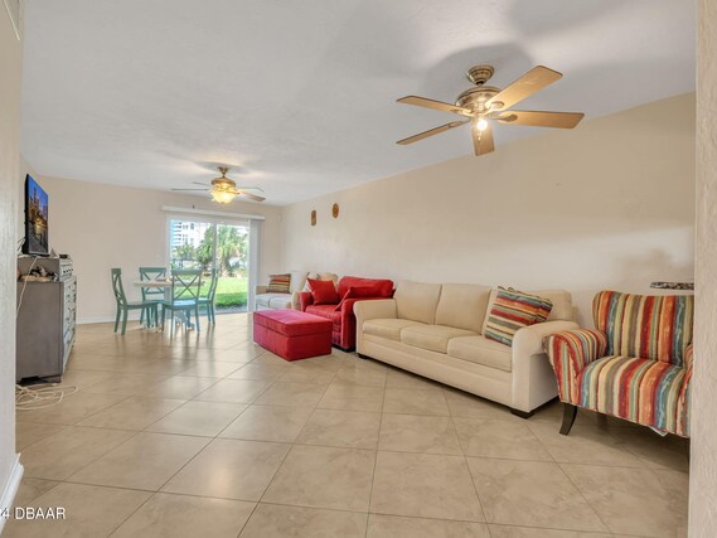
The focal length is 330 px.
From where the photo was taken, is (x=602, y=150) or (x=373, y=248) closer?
(x=602, y=150)

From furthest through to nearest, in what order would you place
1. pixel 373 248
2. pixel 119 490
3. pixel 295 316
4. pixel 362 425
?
1. pixel 373 248
2. pixel 295 316
3. pixel 362 425
4. pixel 119 490

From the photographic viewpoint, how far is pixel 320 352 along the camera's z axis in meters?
3.79

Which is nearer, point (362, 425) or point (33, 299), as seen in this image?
point (362, 425)

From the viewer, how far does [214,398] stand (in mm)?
2604

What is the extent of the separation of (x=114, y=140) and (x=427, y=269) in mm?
3776

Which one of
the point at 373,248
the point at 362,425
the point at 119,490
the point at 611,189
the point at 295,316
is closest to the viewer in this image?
the point at 119,490

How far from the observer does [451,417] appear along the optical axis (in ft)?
7.69

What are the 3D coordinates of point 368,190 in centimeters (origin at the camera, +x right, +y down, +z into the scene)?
(16, -122, 511)

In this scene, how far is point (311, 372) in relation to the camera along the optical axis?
3253mm

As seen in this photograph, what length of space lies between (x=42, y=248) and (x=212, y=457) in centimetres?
279

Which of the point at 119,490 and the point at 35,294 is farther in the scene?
the point at 35,294

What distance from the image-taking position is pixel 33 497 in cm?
150

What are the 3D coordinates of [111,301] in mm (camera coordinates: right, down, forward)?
(-4202, 560, 5705)

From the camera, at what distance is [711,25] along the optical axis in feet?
2.23

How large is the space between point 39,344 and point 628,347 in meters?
4.60

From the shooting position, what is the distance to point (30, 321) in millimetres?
2818

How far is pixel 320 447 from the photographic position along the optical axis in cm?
192

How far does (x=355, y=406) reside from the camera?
250 centimetres

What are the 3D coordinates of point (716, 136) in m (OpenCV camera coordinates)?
(0.75, -0.28, 0.67)

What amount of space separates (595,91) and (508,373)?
2126mm

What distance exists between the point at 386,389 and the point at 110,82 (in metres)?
3.13

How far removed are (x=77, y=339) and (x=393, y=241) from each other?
4395 mm
